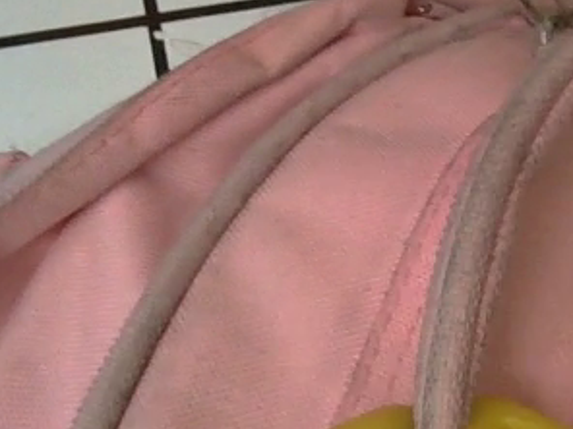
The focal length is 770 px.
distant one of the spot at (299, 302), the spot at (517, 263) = spot at (299, 302)
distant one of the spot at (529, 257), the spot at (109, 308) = spot at (109, 308)
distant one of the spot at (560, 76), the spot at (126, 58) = spot at (126, 58)
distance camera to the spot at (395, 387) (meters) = 0.110
